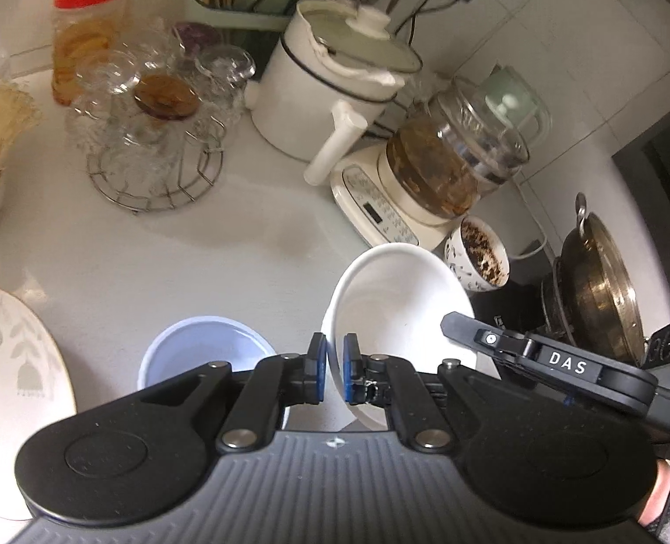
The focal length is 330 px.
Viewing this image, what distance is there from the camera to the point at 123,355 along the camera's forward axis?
0.784 feet

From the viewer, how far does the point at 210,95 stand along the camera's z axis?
0.905 ft

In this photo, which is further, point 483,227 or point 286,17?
point 483,227

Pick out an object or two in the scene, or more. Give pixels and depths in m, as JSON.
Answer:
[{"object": "dirty patterned bowl", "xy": [483, 257], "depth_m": 0.521}, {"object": "metal wok", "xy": [601, 292], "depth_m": 0.411}, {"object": "pale blue bowl", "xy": [207, 349], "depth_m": 0.254}, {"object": "white bowl", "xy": [399, 305], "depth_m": 0.206}, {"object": "white electric pot", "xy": [334, 91], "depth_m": 0.327}]

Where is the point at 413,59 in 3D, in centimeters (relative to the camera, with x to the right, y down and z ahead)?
(9.8, -26.3, 33.8)

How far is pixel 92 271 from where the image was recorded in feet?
0.816

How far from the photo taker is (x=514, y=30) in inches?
25.21

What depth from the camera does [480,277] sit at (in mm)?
430

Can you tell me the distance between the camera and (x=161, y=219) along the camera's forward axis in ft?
1.002

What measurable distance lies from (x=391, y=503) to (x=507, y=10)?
1052 mm

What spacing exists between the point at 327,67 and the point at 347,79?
0.025 meters

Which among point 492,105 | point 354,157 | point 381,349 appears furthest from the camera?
point 354,157

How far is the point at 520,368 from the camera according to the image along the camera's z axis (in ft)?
0.515

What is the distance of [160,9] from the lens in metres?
0.270

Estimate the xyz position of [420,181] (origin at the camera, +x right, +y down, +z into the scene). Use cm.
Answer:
(11.0, -11.7, 40.4)

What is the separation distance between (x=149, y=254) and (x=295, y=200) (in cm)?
19.3

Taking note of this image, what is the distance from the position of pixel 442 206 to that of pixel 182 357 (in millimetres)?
360

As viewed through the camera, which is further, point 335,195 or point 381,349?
point 335,195
